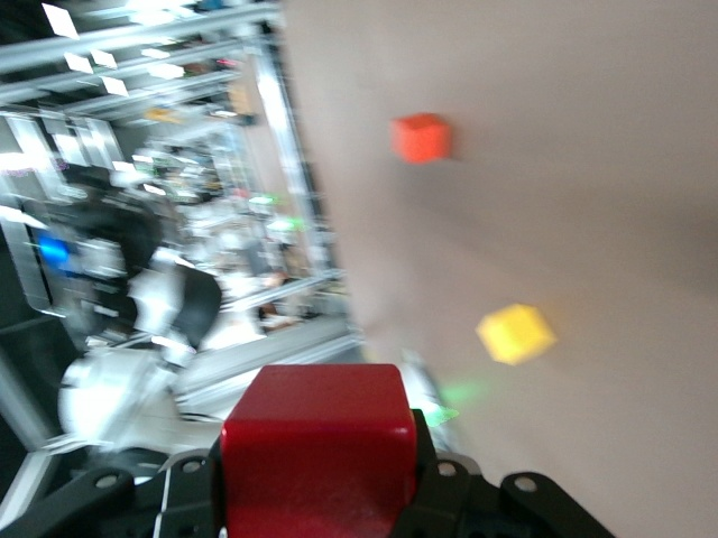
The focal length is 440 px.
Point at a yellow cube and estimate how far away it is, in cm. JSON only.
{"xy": [514, 333], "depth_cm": 52.3}
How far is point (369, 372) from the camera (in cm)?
15.0
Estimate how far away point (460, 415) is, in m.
0.908
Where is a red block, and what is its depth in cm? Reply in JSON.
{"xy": [318, 442], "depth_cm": 11.7}
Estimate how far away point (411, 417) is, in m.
0.124
